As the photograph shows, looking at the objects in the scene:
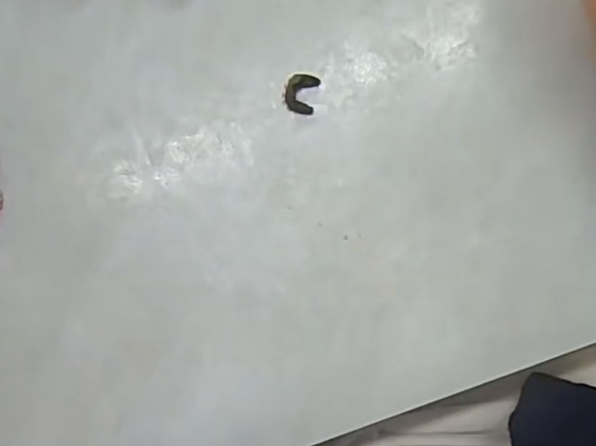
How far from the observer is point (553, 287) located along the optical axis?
0.25 m

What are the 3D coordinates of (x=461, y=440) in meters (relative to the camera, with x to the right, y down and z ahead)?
(0.111, 0.149, 0.411)

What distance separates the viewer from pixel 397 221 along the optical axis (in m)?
0.26

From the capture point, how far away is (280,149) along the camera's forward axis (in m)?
0.26

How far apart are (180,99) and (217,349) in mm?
108

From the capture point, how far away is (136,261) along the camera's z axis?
0.866 ft

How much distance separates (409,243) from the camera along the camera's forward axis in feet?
0.84

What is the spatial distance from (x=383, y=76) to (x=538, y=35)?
2.38 inches

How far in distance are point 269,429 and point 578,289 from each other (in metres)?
0.14

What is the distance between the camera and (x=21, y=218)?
0.27 m

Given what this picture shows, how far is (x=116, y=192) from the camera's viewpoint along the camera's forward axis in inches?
10.39

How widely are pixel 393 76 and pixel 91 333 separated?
16.9cm

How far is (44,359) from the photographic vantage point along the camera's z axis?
266 mm

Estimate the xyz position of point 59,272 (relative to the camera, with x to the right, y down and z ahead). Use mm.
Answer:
(-105, 22, 265)

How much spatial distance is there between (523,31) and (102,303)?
0.21 m

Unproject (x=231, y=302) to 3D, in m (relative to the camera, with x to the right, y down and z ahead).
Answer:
(-0.029, 0.035, 0.262)

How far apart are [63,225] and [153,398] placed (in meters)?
0.09

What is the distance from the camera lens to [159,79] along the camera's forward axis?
0.864 ft
